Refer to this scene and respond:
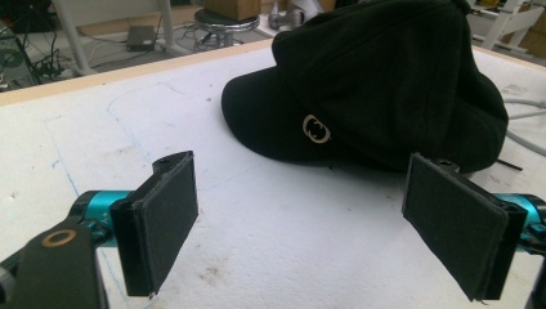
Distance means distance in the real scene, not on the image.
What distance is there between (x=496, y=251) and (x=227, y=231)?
14.7 centimetres

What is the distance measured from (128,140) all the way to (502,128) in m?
0.33

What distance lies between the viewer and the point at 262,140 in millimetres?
248

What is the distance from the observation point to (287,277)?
16.2 cm

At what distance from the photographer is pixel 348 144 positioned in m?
0.22

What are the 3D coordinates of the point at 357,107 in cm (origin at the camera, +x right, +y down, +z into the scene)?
(6.3, -3.4, 20.3)

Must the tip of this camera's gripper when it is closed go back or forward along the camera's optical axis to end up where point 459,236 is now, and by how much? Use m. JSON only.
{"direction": "back", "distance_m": 0.038}

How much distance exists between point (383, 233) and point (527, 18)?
3574 mm

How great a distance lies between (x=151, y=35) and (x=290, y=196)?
2246mm

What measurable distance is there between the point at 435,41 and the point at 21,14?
2.21 metres

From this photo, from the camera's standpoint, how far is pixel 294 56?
0.22 m

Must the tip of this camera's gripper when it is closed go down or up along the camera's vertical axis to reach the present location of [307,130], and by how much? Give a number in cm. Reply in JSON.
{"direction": "up", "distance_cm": 2.5}

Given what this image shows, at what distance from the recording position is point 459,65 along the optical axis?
0.22 metres

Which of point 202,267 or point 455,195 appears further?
point 202,267

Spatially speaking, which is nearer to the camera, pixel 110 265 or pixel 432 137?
pixel 110 265

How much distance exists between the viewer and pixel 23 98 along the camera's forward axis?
283 mm

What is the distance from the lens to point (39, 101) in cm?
28.1

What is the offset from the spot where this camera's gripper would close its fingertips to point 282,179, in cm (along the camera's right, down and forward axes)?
(-0.2, 1.4, 11.1)

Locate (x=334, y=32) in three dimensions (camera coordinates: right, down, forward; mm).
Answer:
(49, -94, 215)

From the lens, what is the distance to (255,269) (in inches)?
6.47

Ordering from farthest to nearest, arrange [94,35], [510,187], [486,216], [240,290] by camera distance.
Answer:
[94,35], [510,187], [240,290], [486,216]

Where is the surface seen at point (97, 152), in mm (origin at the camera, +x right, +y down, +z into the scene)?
(-145, -1, 230)

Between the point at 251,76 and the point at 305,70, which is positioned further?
the point at 251,76

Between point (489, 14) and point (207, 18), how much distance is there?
171.70 inches

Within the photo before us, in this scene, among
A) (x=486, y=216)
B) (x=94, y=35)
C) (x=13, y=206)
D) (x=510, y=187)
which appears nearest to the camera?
(x=486, y=216)

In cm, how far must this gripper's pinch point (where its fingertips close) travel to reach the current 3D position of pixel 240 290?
8.6

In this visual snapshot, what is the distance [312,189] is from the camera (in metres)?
0.22
